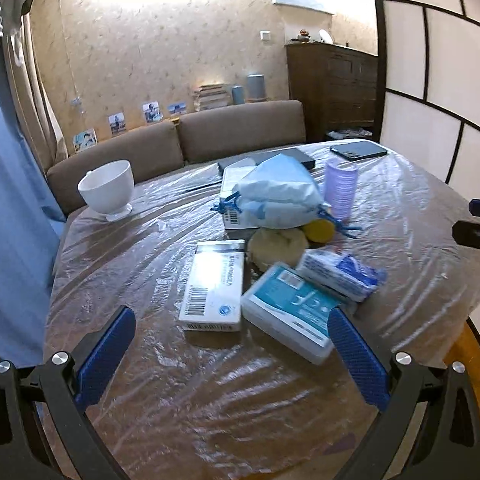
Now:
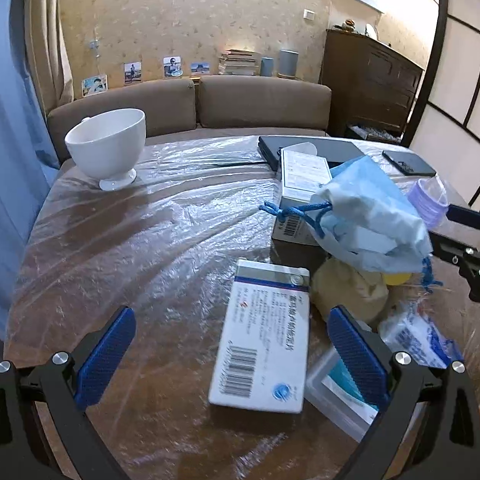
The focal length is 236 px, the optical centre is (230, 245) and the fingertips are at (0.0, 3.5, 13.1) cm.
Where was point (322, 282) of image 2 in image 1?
[252, 244]
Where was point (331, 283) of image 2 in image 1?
[257, 243]
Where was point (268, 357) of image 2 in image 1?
[214, 291]
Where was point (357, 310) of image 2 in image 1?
[279, 256]
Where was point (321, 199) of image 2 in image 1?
[234, 191]
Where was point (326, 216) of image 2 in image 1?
[243, 201]
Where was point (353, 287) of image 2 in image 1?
[275, 242]
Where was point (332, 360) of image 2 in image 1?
[258, 285]
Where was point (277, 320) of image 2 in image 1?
[221, 271]
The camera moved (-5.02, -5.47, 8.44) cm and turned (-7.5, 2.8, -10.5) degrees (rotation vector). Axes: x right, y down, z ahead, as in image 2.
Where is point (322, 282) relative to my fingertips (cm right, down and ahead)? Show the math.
Match in image 1: (252, 244)
Lens distortion: too large to triangulate
Estimated depth: about 15.4 cm
Right of the camera: about 6.4 cm
Down from the camera: about 2.5 cm
From the fingertips = (right, down, depth) - fingertips = (6.4, 2.5, 15.4) - (0.0, 3.5, 13.1) = (6.4, -1.0, 2.3) cm
Between the fingers? no
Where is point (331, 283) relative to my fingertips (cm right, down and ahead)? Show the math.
Match in image 1: (257, 243)
Lens distortion: too large to triangulate
Estimated depth: about 15.0 cm
Right of the camera: about 6.9 cm
Down from the camera: about 2.6 cm
From the fingertips = (right, down, depth) - fingertips = (6.9, 2.6, 15.0) - (0.0, 3.5, 13.1) = (6.9, -0.9, 1.9) cm
Between the fingers? no
